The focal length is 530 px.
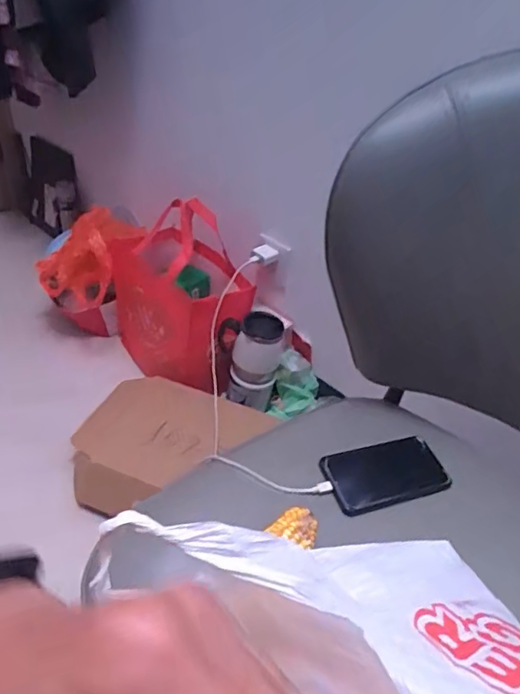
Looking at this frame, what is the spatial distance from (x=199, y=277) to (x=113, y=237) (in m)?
0.205

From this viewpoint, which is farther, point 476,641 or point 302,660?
point 302,660

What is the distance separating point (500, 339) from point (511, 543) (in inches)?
9.24

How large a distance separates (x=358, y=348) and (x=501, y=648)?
0.401 meters

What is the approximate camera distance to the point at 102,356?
4.231ft

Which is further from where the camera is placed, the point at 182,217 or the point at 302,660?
the point at 182,217

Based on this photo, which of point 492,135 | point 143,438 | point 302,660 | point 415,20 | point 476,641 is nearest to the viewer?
point 476,641

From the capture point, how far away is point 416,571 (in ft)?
1.226

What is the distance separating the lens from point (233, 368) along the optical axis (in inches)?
44.96

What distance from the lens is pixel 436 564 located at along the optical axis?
0.393m

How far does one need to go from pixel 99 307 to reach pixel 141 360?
0.171 meters

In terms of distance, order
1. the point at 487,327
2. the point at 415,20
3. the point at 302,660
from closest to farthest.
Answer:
the point at 302,660 → the point at 487,327 → the point at 415,20

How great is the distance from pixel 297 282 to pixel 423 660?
34.53 inches

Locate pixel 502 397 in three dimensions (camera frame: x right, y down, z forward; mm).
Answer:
(270, 57, 590)

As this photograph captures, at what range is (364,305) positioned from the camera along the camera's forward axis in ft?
2.019

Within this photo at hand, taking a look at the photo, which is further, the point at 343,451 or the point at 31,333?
the point at 31,333

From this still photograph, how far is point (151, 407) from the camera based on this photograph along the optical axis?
1102mm

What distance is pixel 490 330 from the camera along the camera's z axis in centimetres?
55.5

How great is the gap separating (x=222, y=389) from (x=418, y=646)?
0.921 meters

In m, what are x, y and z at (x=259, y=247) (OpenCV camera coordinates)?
(-0.001, -0.210, 1.113)

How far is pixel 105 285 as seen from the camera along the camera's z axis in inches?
47.88

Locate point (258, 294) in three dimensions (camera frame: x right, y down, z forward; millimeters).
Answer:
(-3, -113, 1141)

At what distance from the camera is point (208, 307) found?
3.478ft
